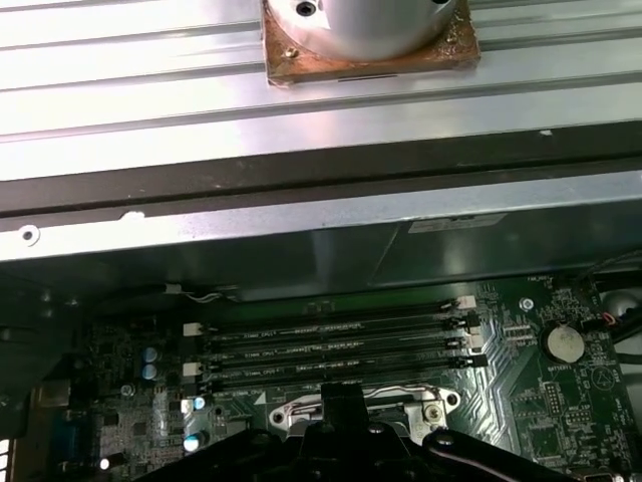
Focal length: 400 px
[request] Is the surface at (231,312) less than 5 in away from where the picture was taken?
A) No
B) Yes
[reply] A
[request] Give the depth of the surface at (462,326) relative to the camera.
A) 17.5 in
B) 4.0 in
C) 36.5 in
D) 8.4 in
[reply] D
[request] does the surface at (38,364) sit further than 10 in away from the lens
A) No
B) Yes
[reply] A
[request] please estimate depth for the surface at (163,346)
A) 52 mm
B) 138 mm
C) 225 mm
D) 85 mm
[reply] C
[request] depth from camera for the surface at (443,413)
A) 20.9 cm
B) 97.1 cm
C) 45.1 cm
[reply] A
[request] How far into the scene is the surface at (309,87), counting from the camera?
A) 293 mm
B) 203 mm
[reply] A
